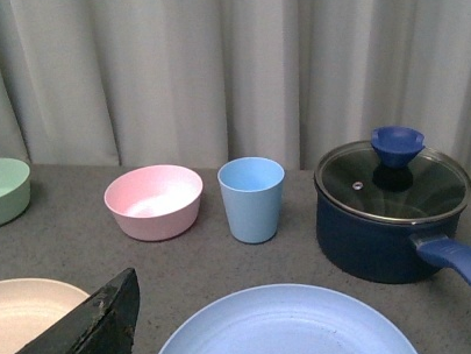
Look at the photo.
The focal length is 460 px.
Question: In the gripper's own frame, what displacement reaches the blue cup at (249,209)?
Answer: 4.6 cm to the left / 22.6 cm down / 36.2 cm forward

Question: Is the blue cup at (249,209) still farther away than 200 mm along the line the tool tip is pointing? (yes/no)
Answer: yes

